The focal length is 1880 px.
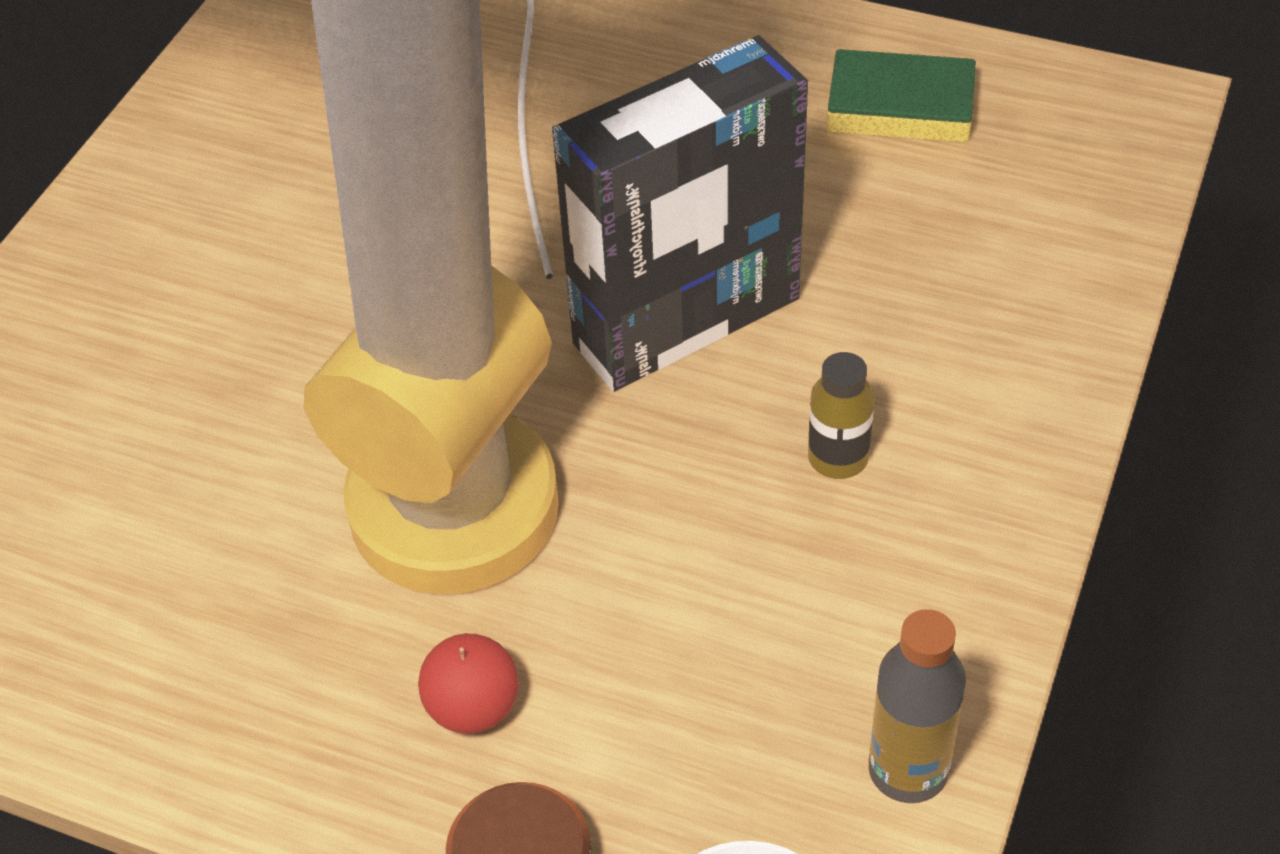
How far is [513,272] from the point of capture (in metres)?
1.44

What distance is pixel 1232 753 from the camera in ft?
6.19

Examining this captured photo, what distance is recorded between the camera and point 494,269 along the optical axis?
1.17 metres

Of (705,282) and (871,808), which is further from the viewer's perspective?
(705,282)

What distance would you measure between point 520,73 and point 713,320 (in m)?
0.34

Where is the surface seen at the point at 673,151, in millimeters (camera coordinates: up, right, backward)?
(179, 22, -1220)

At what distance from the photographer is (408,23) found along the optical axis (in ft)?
2.97

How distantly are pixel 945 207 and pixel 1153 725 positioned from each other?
709mm

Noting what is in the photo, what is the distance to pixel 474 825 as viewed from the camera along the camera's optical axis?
110.5cm

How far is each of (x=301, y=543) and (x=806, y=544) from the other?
344 millimetres

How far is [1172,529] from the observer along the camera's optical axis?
81.30 inches

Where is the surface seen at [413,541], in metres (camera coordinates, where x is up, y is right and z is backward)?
(-0.075, -0.149, -1.238)

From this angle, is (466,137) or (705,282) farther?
(705,282)

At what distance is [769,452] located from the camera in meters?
1.32

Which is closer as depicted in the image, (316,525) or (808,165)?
(316,525)

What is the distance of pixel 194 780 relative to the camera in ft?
3.84

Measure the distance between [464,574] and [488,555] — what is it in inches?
0.80

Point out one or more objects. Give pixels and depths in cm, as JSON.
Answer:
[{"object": "bottle", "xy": [841, 417], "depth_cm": 125.2}, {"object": "sponge", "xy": [901, 95], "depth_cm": 151.3}]
